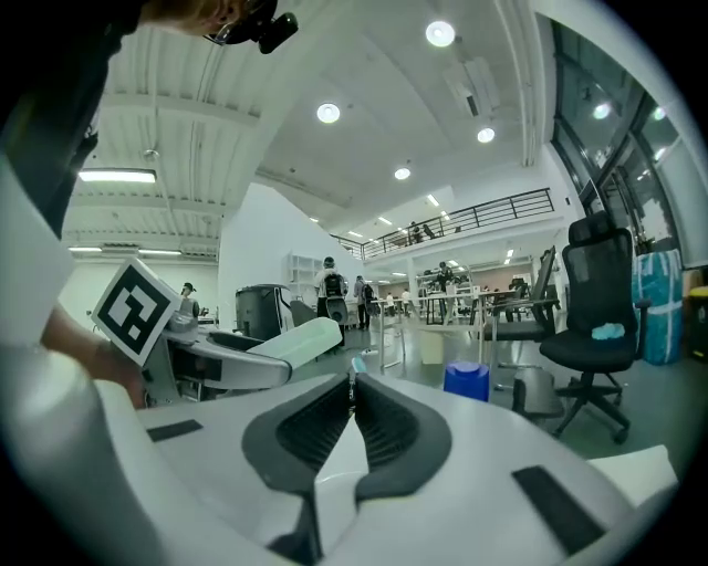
camera to point x=289, y=243 longer than camera to point x=337, y=155?
(A) Yes
(B) No
B
More than 30 feet between the camera and point x=433, y=205?
(A) No
(B) Yes
A
What's the distance to point x=260, y=173 from the camera position?
(A) 24 feet
(B) 14 feet
B
Camera-to-point x=492, y=184 range?
(A) 6 feet
(B) 12 feet
B
Is point x=478, y=348 farther from the camera than point x=262, y=180, or is it the other way around?
(A) point x=478, y=348
(B) point x=262, y=180
B
